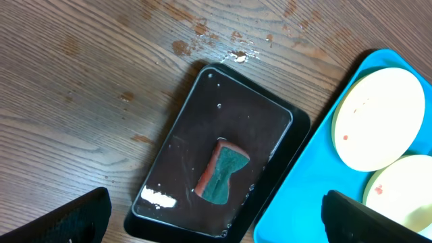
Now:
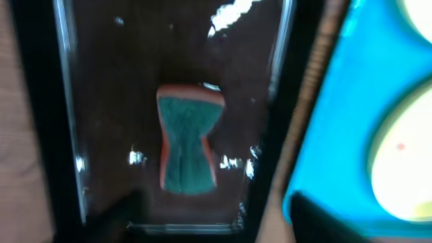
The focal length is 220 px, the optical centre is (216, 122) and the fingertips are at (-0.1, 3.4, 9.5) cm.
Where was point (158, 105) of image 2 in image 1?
[219, 150]
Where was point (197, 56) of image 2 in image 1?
[243, 131]
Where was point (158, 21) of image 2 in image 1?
[233, 111]
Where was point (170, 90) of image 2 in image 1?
[227, 144]
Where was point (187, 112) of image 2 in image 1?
[234, 158]
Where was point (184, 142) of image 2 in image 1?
[225, 173]
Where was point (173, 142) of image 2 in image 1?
[217, 171]
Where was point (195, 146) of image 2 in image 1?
[228, 177]
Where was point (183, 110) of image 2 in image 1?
[232, 157]
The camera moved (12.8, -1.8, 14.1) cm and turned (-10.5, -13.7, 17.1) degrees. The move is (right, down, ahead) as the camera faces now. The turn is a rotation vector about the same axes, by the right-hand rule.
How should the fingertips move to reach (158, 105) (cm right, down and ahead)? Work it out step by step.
Same point in image 1: (219, 150)
Lens distortion: small
Corrected for the turn = (219, 150) rotated by (10.5, 13.7, -17.1) degrees = (274, 100)
Shift in x = 274 - 158 = 116 px
Pixels from centre = 274 - 216 = 58 px
Depth = (focal length · move right - pixels from centre · move ahead) / shift = (220 · 12.8 - 58 · 14.1) / 116 = (2816 - 817.8) / 116 = 1998.2 / 116 = 17.2 cm
Right of the camera = (x - centre x) · depth / focal length = (158 - 216) · 17.2 / 220 = -4.5 cm
Down from the camera = (y - centre y) · depth / focal length = (105 - 122) · 17.2 / 220 = -1.3 cm
From the fingertips = (right, down, depth) - fingertips = (-4.5, -1.3, 17.2) - (-0.1, 3.4, 9.5) = (-4.4, -4.7, 7.7) cm
If I closed now, would that point be between the fingertips? no
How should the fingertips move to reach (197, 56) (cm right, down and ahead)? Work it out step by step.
Same point in image 1: (243, 131)
Lens distortion: small
Corrected for the turn = (243, 131) rotated by (10.5, 13.7, -17.1) degrees = (295, 73)
Shift in x = 295 - 197 = 98 px
Pixels from centre = 295 - 216 = 79 px
Depth = (focal length · move right - pixels from centre · move ahead) / shift = (220 · 12.8 - 79 · 14.1) / 98 = (2816 - 1113.9) / 98 = 1702.1 / 98 = 17.4 cm
Right of the camera = (x - centre x) · depth / focal length = (197 - 216) · 17.4 / 220 = -1.5 cm
Down from the camera = (y - centre y) · depth / focal length = (56 - 122) · 17.4 / 220 = -5.2 cm
From the fingertips = (right, down, depth) - fingertips = (-1.5, -5.2, 17.4) - (-0.1, 3.4, 9.5) = (-1.4, -8.6, 7.9) cm
If I closed now, would that point be between the fingertips? no
